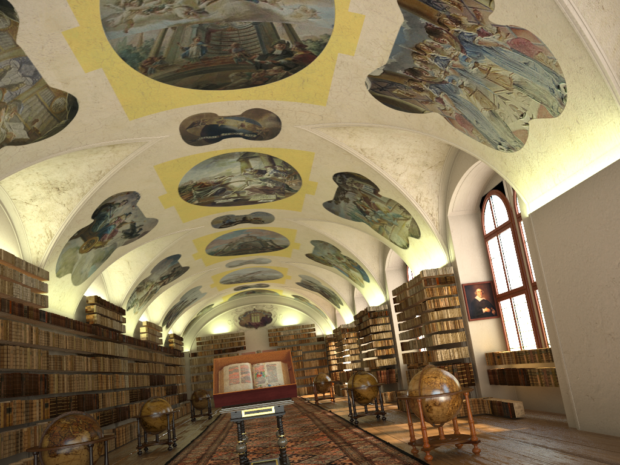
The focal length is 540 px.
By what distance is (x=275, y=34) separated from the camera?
953 cm

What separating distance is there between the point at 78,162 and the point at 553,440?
11.3 meters

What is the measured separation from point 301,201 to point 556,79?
36.6 ft

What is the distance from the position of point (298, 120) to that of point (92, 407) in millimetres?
10432

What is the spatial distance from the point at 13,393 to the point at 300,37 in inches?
358

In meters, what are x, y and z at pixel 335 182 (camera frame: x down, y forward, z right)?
(-1.81, 16.04, 0.75)

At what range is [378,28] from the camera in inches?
355

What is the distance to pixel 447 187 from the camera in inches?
575

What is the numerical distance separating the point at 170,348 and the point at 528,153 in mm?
27122

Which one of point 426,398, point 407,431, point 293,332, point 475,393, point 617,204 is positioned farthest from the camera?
point 293,332

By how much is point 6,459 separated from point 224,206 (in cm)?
983

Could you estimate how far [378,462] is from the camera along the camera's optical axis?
8609mm

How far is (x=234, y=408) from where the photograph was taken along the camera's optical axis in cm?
804

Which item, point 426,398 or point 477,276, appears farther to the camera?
point 477,276

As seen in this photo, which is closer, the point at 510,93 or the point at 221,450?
the point at 510,93

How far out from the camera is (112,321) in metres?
19.0

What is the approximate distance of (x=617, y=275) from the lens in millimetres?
8031

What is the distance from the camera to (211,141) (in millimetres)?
13547

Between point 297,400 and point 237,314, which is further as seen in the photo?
point 237,314

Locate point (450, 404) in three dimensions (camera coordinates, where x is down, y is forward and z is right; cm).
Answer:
(256, 855, 224)

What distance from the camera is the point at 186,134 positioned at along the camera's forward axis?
12.9 metres

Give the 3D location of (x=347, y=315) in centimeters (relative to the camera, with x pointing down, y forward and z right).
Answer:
(428, 3170, 223)

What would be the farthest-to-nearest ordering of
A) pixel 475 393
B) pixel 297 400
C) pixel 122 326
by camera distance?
pixel 297 400, pixel 122 326, pixel 475 393
